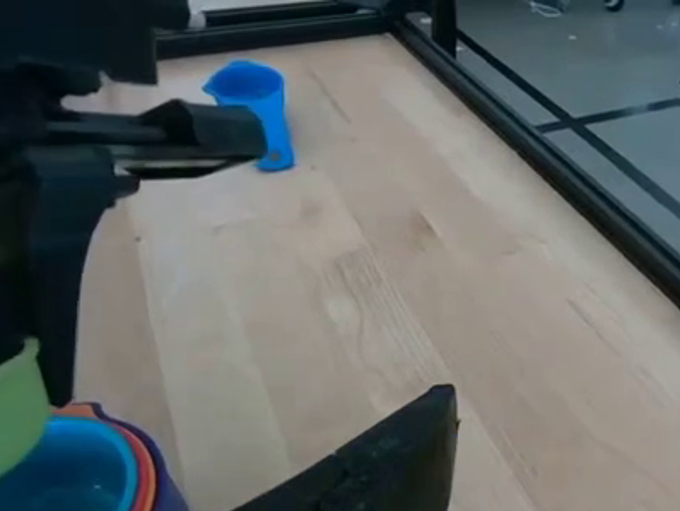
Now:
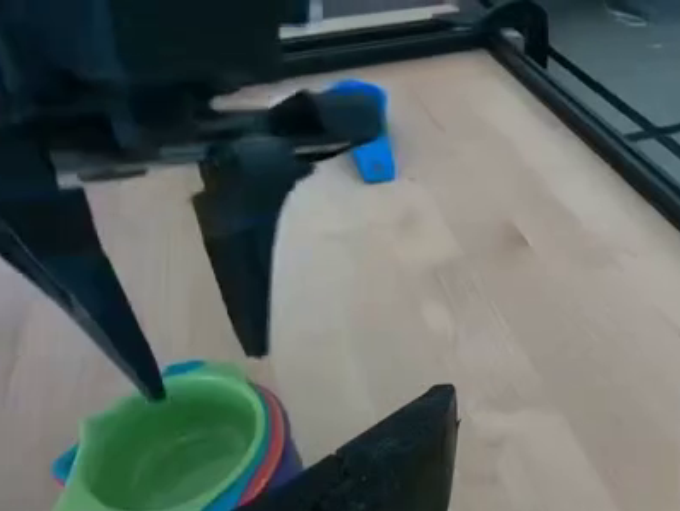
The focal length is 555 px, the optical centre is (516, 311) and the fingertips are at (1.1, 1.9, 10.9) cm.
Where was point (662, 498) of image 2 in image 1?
[575, 484]
